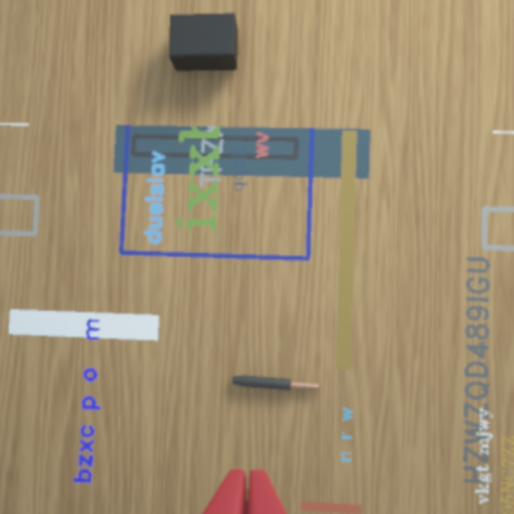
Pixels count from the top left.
The block - up or down from the gripper axis in the wrist image?
up
What's the approach distance from the fingertips to the block (centimetres)?
approximately 27.5 cm
In the direction the gripper is pointing, how far off is the plug (centimetres)?
approximately 18.8 cm
In the left-right direction, how far is the plug from the fingers (centimetres)?
0.5 cm right
